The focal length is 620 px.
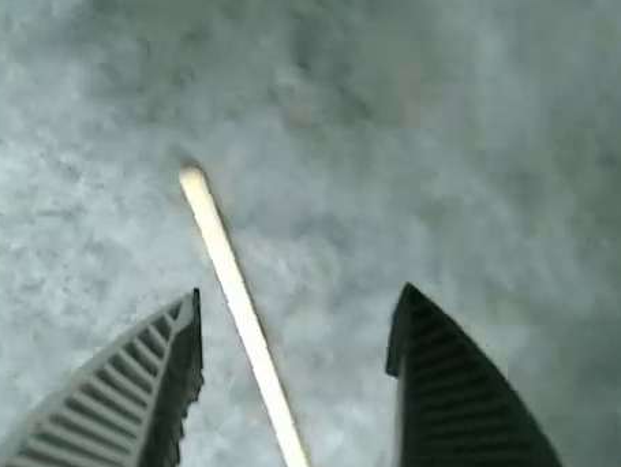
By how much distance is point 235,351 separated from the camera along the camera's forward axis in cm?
16.5

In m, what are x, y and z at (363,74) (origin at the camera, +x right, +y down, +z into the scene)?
(0.011, -0.034, 0.134)

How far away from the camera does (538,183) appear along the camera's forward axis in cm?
14.7

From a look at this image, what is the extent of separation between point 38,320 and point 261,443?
0.071 meters

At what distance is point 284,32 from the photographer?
0.130m

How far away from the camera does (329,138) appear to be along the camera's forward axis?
14.0 cm

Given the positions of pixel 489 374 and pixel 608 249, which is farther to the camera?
pixel 608 249

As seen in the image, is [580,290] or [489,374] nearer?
[489,374]

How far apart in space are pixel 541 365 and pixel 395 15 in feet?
0.328

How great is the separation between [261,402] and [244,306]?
0.101 feet

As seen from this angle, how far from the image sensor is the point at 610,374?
175 millimetres

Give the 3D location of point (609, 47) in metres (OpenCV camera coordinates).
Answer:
(0.060, -0.038, 0.132)

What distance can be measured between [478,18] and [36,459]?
4.43 inches

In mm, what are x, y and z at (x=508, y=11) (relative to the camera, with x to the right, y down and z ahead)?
(39, -44, 128)

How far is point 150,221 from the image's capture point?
150 millimetres

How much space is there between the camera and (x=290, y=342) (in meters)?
0.163

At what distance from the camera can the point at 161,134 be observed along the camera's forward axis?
0.140m

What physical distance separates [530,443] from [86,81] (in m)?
0.110

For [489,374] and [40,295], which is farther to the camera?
[40,295]

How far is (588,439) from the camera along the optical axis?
187 millimetres
